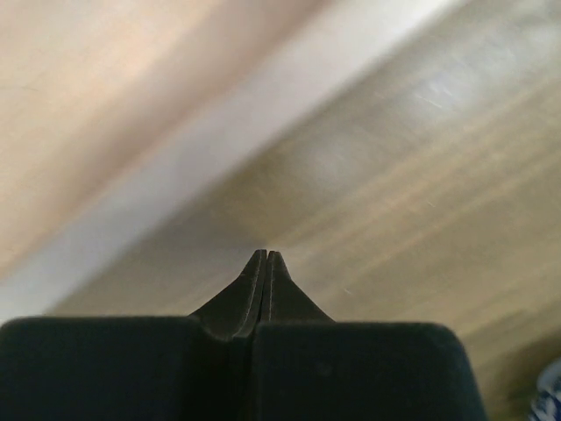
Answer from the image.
**Question:** I want to know how far the point at [220, 260] is from the camera. Use mm. Leave out the unit.
**Answer:** 162

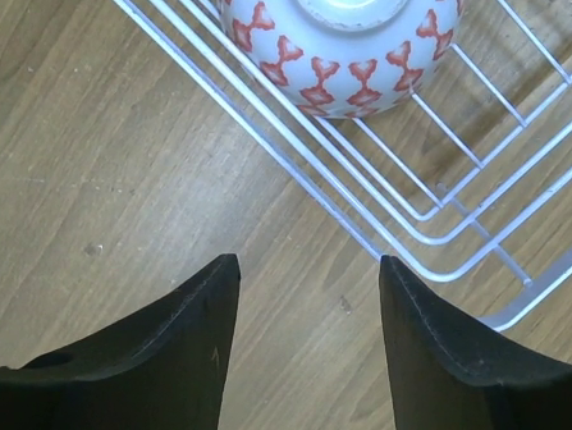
**Question:** I want to know how far the point at [323, 55] is from the camera. Use mm. Leave out the unit.
**Answer:** 197

